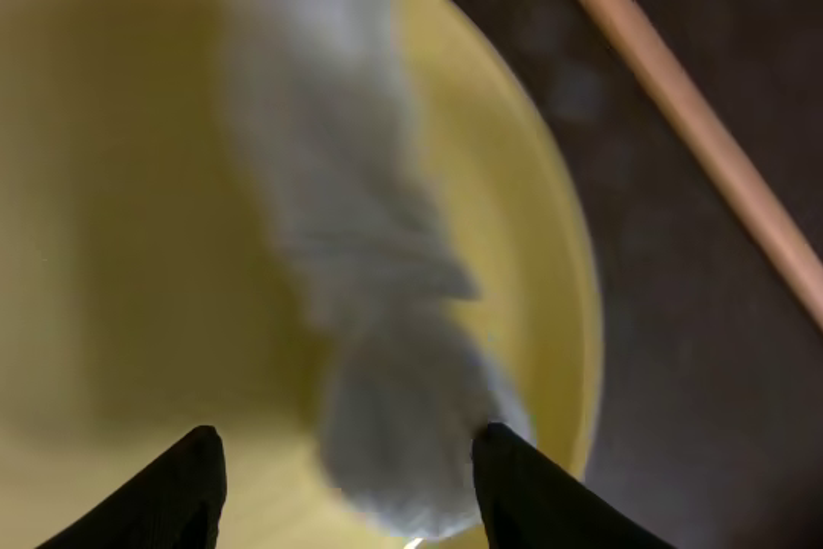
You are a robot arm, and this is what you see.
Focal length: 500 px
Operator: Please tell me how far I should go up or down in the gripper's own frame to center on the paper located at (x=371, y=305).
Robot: Up by 0.017 m.
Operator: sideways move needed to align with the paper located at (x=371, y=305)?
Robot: Right by 0.007 m.
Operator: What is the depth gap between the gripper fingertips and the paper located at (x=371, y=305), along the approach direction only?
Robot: 0.027 m.
